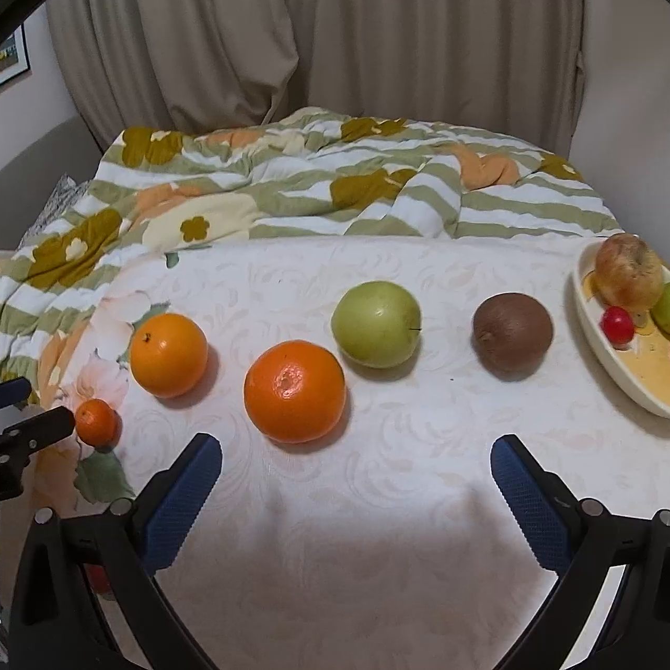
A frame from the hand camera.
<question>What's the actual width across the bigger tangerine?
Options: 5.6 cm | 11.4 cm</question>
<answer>5.6 cm</answer>
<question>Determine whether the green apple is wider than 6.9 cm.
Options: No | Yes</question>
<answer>No</answer>
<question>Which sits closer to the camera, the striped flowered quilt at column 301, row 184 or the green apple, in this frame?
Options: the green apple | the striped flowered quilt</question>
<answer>the green apple</answer>
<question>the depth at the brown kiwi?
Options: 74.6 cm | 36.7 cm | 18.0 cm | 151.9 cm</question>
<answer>18.0 cm</answer>
